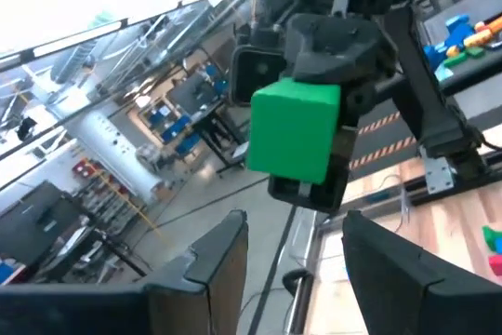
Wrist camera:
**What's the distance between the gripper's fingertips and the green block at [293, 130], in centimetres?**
Around 3.3 cm.

